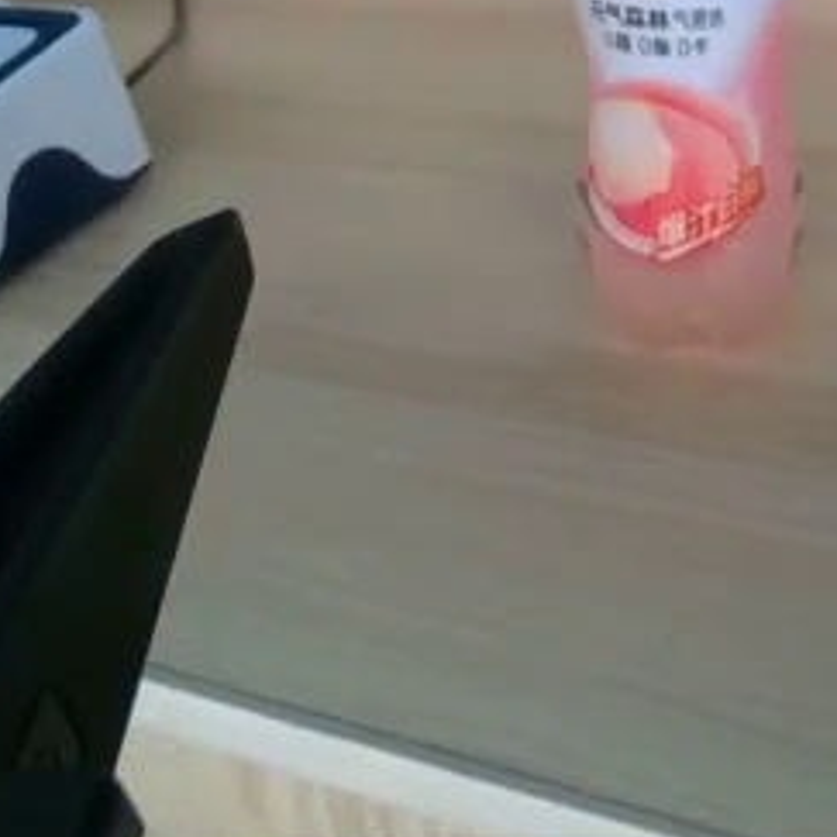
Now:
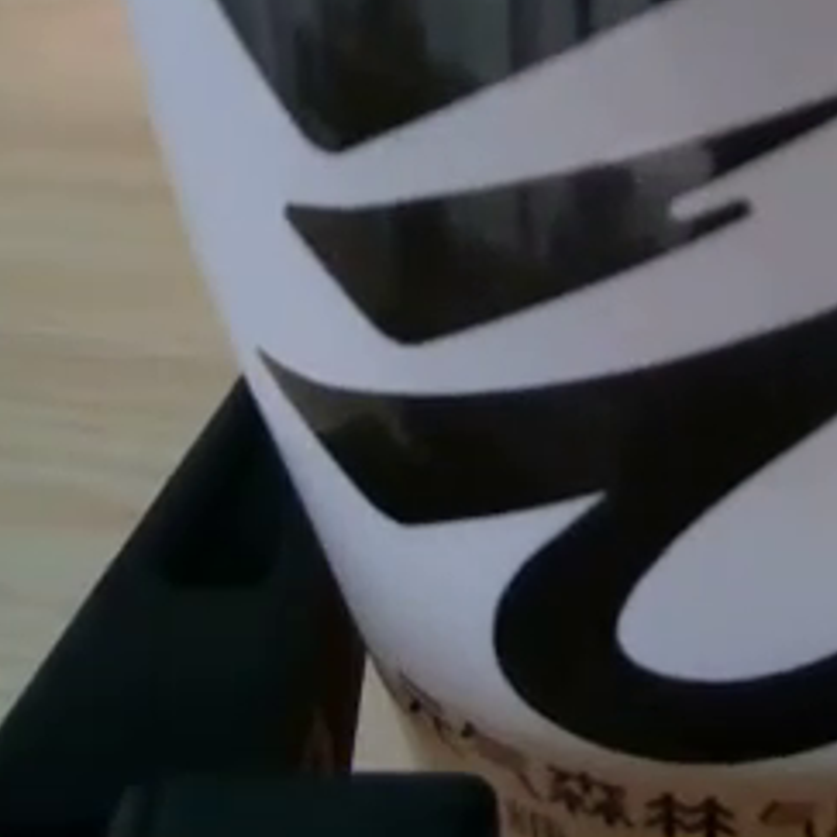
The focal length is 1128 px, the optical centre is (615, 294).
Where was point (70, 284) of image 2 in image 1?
[363, 79]
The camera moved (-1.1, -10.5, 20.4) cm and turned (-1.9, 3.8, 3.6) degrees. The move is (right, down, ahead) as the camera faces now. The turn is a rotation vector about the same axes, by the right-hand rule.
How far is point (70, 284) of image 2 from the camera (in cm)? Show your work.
Same point in image 1: (363, 79)
Lens distortion: small
With the camera's turn undone = (363, 79) rotated by (1.9, -3.8, -3.6) degrees = (267, 55)
Disparity in y = 55 - 284 = -229 px
Pixels from centre = 55 - 294 = -239 px
Depth = (focal length * move down - pixels from centre * move ahead) / disparity = (1128 * (-10.5) - (-239) * 20.4) / (-229) = (-11844 - (-4875.6)) / (-229) = -6968.4 / (-229) = 30.4 cm
